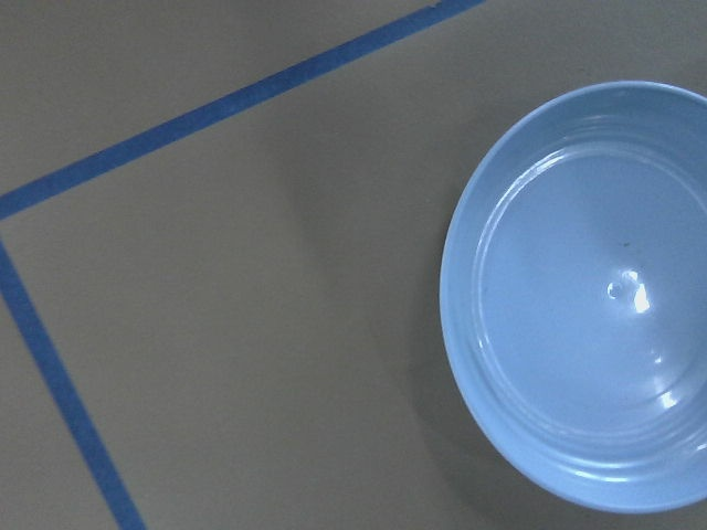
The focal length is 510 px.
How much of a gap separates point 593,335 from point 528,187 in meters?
0.078

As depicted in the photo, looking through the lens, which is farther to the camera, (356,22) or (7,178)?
(356,22)

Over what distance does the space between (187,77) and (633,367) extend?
0.830 ft

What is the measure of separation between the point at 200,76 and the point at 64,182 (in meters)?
0.078

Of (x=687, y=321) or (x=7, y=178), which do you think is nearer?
(x=7, y=178)

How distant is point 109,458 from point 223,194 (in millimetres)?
128

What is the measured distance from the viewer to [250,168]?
0.241m

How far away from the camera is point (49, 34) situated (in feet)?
0.755

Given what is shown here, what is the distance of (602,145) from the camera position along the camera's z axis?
24.9 cm

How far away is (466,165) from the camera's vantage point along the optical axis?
0.256m

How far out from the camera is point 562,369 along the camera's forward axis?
9.67 inches

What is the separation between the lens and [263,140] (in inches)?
9.53

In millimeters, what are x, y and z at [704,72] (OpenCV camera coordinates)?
(190, -106, 276)

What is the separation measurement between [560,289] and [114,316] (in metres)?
0.208

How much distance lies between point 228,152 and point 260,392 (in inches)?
4.42

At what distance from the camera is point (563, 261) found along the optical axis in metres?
0.250

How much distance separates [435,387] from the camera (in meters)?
0.250

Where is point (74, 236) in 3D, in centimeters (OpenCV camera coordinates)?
(-12.4, -1.4, 22.8)

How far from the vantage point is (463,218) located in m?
0.232

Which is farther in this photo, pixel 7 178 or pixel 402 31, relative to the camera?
pixel 402 31

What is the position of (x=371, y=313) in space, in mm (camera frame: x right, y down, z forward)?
(8, 22, 247)
